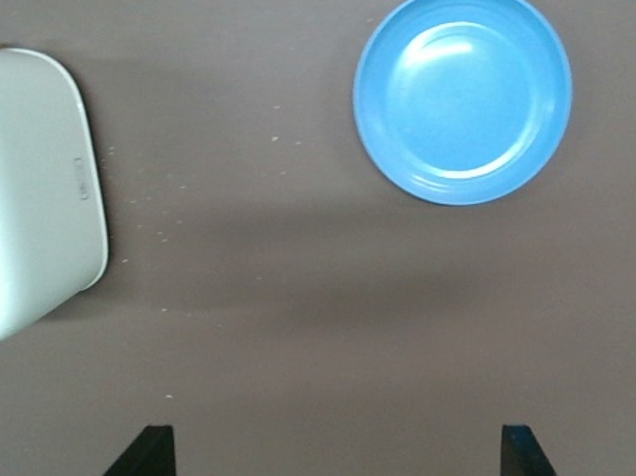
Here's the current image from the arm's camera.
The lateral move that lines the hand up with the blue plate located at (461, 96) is 9 cm right.
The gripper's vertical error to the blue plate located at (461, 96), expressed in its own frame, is 15 cm up.
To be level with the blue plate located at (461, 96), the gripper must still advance 37 cm.
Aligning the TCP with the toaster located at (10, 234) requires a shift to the left.
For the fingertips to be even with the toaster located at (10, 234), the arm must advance 24 cm.
